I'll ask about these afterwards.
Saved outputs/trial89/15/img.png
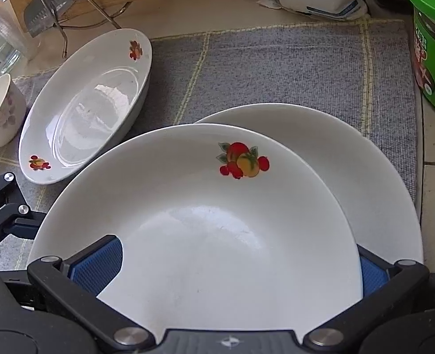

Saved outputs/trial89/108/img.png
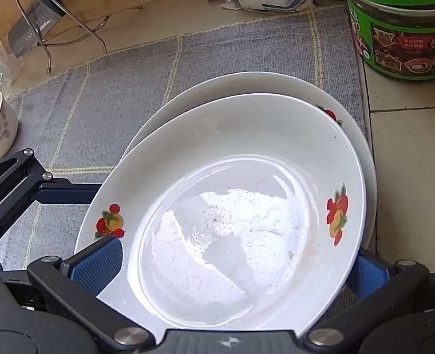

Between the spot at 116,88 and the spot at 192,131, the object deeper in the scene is the spot at 116,88.
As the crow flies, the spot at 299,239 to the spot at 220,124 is 84 mm.
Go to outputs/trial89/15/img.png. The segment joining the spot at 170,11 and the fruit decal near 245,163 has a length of 280 mm.
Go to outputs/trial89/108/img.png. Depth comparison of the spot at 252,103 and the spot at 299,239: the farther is the spot at 252,103.
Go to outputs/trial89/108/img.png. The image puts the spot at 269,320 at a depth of 134 mm.
